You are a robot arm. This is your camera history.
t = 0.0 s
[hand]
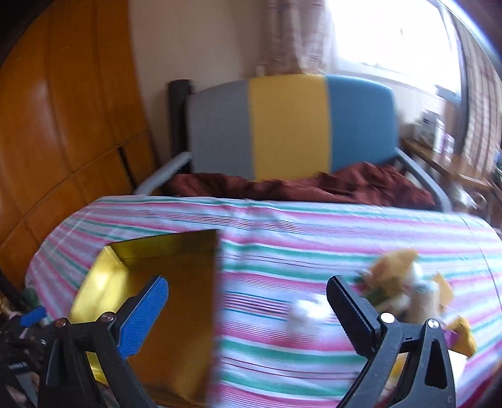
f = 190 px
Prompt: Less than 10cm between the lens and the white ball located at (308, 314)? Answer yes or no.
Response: No.

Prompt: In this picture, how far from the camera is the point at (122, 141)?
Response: 103.6cm.

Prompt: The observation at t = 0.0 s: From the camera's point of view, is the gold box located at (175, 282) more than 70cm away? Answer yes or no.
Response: No.

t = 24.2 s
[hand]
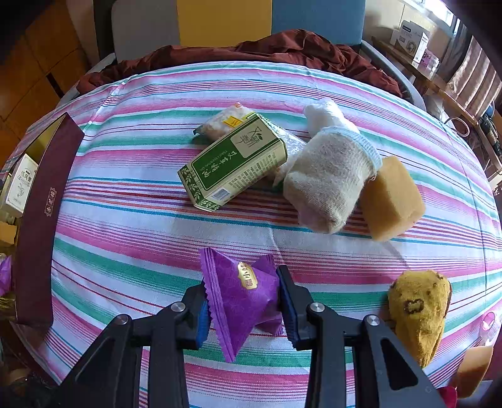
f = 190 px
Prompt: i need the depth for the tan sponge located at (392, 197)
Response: 11.4cm.

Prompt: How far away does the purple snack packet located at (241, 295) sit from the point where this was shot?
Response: 9.0cm.

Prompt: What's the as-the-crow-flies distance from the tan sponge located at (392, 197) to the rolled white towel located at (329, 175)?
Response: 5.7cm.

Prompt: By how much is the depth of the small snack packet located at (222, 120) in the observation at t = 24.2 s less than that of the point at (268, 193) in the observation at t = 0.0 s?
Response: 32.2cm.

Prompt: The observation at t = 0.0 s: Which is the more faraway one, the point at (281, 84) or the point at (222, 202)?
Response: The point at (281, 84).

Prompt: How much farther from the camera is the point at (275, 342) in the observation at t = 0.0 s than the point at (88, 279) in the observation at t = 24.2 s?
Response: 8.7cm.

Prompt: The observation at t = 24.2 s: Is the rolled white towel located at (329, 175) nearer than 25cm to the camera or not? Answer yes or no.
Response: Yes.

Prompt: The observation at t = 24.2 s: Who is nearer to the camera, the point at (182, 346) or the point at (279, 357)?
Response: The point at (182, 346).

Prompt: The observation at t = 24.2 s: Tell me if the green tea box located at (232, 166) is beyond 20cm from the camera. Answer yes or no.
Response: No.

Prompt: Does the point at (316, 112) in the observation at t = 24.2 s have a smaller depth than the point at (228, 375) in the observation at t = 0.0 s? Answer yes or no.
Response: Yes.

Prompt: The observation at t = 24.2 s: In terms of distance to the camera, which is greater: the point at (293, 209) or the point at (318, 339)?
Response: The point at (293, 209).

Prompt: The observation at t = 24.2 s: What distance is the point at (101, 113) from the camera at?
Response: 22.3cm.

